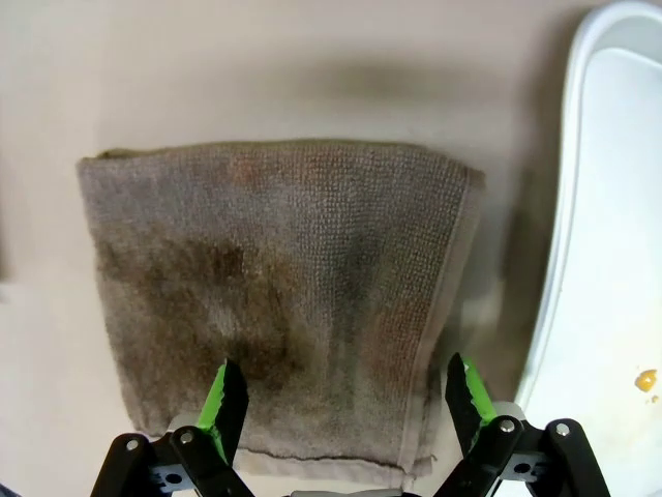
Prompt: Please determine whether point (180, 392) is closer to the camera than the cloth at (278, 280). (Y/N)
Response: N.

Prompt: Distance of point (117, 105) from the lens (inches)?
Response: Maybe 5.1 inches.

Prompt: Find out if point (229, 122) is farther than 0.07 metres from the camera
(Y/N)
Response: Y.

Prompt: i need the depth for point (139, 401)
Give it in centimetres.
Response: Somewhere near 16.5 centimetres.

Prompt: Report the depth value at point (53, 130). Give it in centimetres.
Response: Estimated at 13.5 centimetres.

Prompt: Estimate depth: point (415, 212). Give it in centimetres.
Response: 11.7 centimetres or so.

